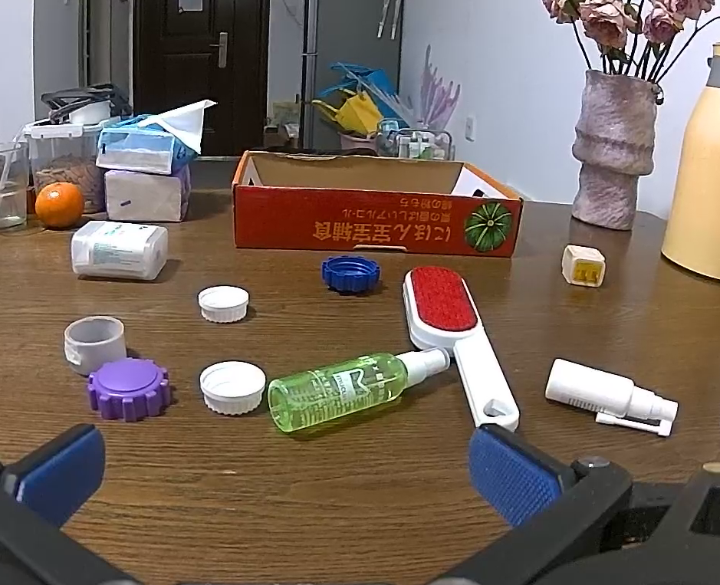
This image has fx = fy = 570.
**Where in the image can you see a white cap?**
(231, 387)

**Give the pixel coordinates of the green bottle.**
(353, 387)

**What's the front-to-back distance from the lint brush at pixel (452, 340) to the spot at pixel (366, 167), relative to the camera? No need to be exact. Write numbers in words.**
forty-one centimetres

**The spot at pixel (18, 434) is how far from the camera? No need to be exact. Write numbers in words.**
thirty centimetres

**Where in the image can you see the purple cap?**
(126, 387)

